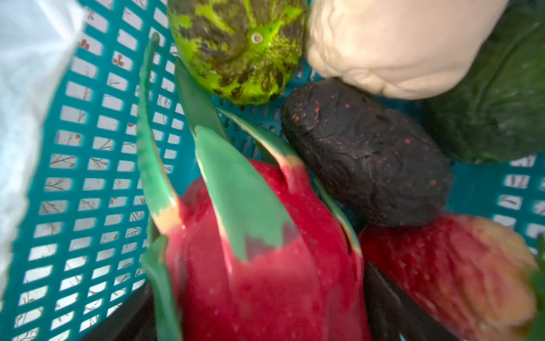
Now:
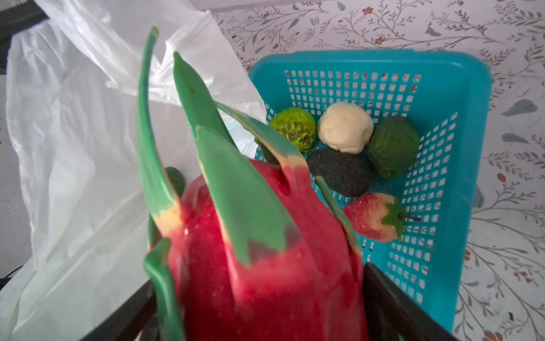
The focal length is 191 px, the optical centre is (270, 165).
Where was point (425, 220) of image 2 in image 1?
out of view
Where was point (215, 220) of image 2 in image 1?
moved
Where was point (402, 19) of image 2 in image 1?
out of view
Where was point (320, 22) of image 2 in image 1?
out of view
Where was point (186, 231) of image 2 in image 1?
moved
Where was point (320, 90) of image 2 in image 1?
out of view
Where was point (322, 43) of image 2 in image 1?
out of view
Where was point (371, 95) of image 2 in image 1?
out of view
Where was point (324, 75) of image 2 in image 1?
out of view
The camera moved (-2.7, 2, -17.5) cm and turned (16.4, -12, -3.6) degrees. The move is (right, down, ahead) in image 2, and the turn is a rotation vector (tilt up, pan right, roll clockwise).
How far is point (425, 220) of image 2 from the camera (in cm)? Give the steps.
Match in image 1: out of view, so can't triangulate
Depth ≈ 18.2 cm
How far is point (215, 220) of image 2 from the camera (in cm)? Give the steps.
Match in image 1: it moved, so can't triangulate
Depth ≈ 6.6 cm
